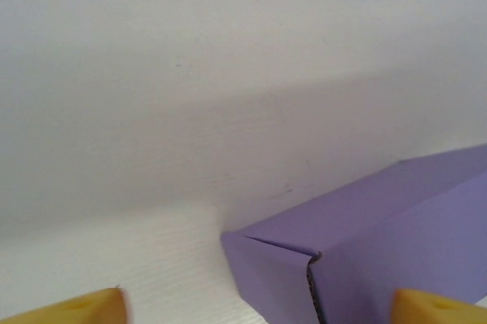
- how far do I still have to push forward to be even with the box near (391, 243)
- Roughly 16 millimeters ahead of the tips.
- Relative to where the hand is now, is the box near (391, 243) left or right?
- My answer: right.
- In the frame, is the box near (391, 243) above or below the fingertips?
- In the frame, the box near (391, 243) is above the fingertips.
